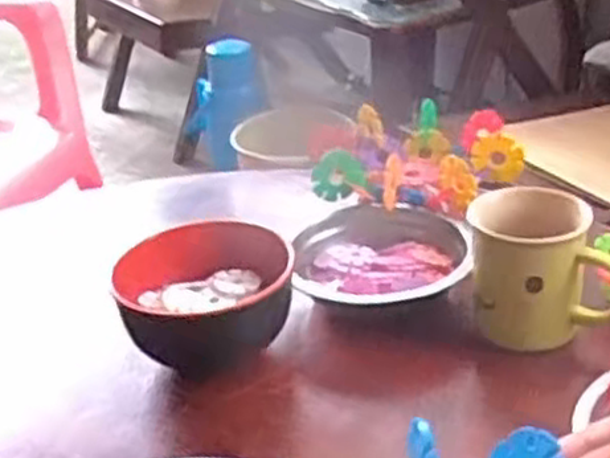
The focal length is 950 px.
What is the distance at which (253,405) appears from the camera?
1.969 feet

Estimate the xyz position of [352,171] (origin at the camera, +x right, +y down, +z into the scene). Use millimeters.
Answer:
(39, -47, 771)

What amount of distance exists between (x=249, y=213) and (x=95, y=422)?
0.322 metres

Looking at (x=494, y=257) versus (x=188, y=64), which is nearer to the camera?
(x=494, y=257)

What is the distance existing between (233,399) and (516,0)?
104.3 cm

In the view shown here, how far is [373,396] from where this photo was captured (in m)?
0.620

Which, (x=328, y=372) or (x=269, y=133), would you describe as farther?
(x=269, y=133)

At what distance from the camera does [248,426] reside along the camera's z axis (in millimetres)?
583

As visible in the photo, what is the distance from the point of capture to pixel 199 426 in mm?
590

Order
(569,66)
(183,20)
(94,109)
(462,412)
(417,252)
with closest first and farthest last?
1. (462,412)
2. (417,252)
3. (569,66)
4. (183,20)
5. (94,109)

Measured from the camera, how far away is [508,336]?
62.5 cm

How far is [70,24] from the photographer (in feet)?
8.445

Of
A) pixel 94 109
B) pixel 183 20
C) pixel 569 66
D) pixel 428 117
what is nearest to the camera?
pixel 428 117

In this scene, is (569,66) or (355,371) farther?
(569,66)

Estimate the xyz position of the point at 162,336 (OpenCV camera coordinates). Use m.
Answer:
(-0.092, 0.070, 0.623)

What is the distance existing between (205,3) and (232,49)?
1.215 feet

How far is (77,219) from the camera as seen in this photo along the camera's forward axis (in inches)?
34.82

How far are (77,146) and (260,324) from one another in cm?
82.1

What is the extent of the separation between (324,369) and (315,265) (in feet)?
0.332

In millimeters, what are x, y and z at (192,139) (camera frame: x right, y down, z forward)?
(-229, -183, 1961)

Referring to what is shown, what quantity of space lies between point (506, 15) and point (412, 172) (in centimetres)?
77.2

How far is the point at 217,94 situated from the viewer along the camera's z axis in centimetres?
173.1

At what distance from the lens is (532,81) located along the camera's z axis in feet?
5.058
